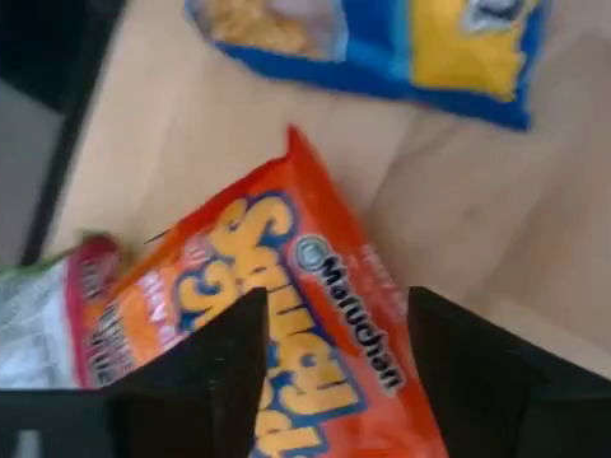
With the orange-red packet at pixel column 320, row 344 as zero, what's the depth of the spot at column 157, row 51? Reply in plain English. 7.0cm, approximately.
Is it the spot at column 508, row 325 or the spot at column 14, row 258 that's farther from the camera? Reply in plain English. It's the spot at column 14, row 258.
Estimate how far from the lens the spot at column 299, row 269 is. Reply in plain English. I'd say 11.4cm.
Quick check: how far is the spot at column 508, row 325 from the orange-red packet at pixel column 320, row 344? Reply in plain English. Just about 5.9cm.
